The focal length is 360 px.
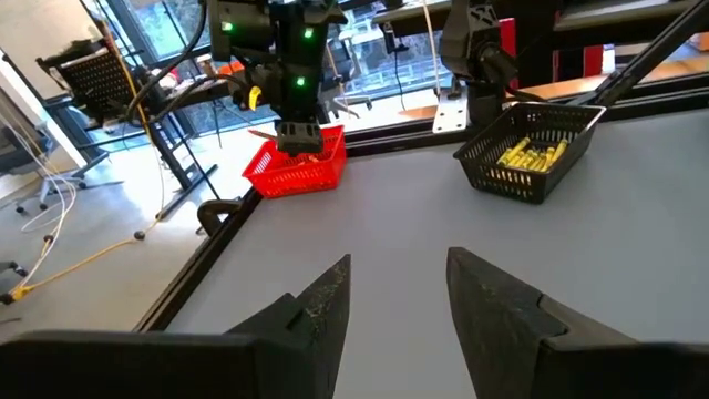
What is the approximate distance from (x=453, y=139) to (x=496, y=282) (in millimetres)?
505

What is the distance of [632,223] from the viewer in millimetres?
336

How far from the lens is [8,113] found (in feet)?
11.088

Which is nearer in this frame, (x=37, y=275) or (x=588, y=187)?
(x=588, y=187)

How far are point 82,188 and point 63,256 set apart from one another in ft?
4.901

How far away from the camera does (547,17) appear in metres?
0.721

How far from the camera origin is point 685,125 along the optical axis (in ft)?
1.414

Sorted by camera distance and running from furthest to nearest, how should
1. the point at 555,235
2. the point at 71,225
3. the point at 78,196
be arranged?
the point at 78,196 > the point at 71,225 > the point at 555,235

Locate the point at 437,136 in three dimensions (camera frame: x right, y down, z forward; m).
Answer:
(0.124, -0.103, 0.561)

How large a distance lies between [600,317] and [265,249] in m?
0.366

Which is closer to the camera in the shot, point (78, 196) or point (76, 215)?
point (76, 215)

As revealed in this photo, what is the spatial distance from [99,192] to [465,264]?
14.182 feet

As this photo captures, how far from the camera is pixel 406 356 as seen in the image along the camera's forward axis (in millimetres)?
292

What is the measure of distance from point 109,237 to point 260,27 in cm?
288.8

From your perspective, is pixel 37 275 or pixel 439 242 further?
pixel 37 275

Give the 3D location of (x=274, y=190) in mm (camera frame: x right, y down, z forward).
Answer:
(-131, -20, 563)

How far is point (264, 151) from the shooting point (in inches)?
24.44

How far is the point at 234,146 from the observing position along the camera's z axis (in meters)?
3.378

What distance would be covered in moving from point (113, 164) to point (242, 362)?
4.812 metres

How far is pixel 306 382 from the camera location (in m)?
0.060

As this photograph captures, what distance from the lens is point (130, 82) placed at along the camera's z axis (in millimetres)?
1907

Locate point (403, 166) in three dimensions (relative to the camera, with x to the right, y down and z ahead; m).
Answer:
(0.069, -0.054, 0.540)

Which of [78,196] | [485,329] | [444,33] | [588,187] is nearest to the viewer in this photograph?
[485,329]
